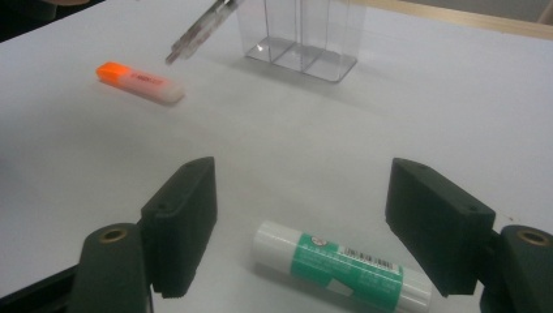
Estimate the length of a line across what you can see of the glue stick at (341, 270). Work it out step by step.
Real span ≈ 2.3 cm
Edge pixels: (335, 291), (349, 249)
Span in pixels = sqrt((349 - 335)^2 + (291 - 249)^2) = 44 px
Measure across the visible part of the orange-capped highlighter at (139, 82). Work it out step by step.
Real span ≈ 2.4 cm
Edge pixels: (137, 92), (143, 72)
Span in pixels = sqrt((143 - 137)^2 + (92 - 72)^2) = 21 px
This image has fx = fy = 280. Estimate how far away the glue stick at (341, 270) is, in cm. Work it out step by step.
Depth = focal length * real span / span in pixels = 280 * 2.3 / 44 = 14.6 cm
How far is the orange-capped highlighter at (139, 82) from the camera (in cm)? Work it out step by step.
Depth = focal length * real span / span in pixels = 280 * 2.4 / 21 = 32.0 cm
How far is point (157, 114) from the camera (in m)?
0.28
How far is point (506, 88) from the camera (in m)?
0.28
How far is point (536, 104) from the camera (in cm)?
26.1
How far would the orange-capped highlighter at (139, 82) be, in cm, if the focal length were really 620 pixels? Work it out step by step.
Depth = focal length * real span / span in pixels = 620 * 2.4 / 21 = 70.9 cm
